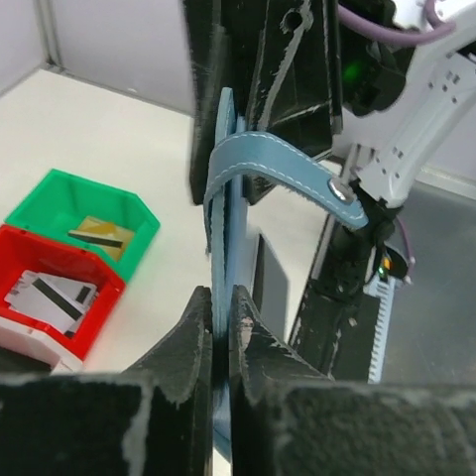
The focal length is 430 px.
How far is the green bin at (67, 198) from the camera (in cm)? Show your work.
Physical size: about 18.5 cm
Edges: (33, 190), (148, 246)
Size in the image = sqrt((148 - 33)^2 + (246 - 190)^2) = 128 px
Depth = focal length * physical size / size in the image = 430 * 18.5 / 128 = 62.1 cm
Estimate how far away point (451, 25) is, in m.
0.344
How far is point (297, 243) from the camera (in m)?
0.714
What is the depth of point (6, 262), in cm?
58.4
